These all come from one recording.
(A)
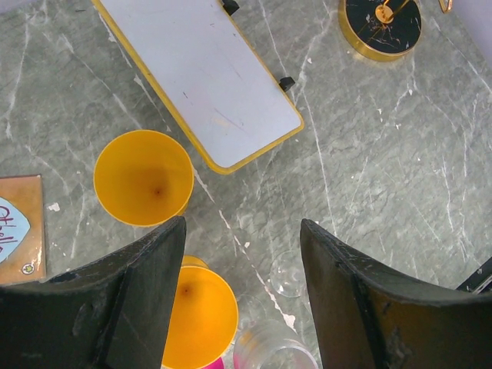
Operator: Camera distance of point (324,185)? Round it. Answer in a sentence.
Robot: Point (324,185) sits about 47 centimeters away.
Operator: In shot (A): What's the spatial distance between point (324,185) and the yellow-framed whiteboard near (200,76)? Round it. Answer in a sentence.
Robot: The distance is about 25 centimeters.
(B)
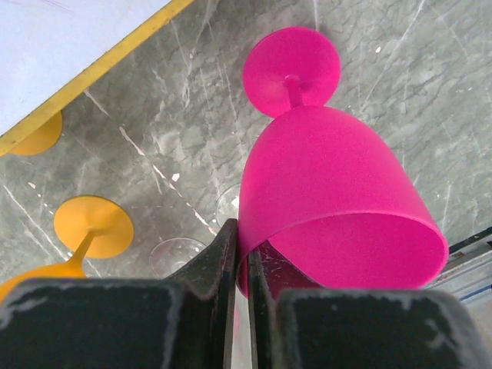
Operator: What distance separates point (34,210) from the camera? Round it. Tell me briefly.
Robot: 28 centimeters or so.
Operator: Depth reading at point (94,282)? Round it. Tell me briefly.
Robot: About 4 centimeters.
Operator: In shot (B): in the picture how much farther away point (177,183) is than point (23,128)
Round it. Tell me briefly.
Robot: Estimated 16 centimeters.
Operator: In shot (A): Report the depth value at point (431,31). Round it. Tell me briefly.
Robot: Around 56 centimeters.
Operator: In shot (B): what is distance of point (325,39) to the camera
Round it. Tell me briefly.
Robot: Estimated at 21 centimeters.
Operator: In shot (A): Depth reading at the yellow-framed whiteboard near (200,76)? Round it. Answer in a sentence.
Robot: The yellow-framed whiteboard near (200,76) sits about 34 centimeters away.
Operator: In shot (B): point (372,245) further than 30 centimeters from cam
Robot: no
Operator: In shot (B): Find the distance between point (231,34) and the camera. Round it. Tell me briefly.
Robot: 22 centimeters or so.
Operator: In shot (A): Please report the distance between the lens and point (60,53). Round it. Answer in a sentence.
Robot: I'd say 41 centimeters.
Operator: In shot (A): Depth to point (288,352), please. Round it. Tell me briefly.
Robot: 25 centimeters, roughly.
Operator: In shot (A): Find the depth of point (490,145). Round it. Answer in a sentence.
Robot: It's about 55 centimeters away.
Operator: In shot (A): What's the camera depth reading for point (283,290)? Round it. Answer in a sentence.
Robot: I'd say 43 centimeters.
